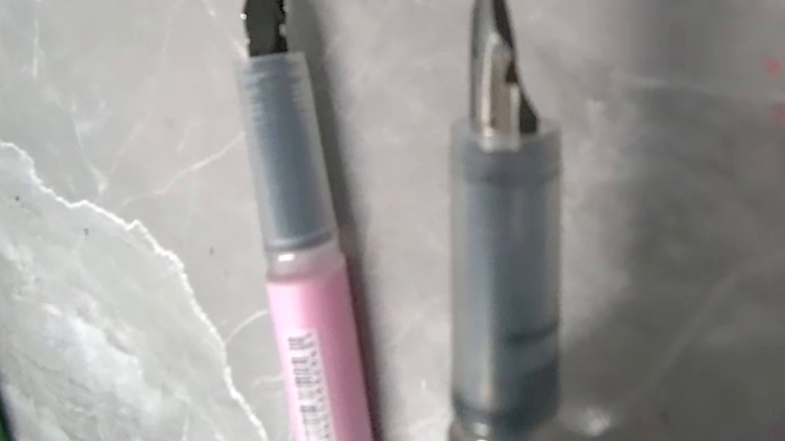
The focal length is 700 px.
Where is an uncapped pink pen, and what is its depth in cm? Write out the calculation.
Pixel: (321, 380)
Edges: (272, 328), (355, 313)
Size in the image = √((355 - 272)² + (328 - 313)²) = 84 px
Real size ≈ 1.2 cm
Distance from the camera = focal length · real size / size in the image = 700 · 1.2 / 84 = 10.0 cm
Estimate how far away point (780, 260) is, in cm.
7.8
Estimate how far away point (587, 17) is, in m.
0.085
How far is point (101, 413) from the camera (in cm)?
15.7
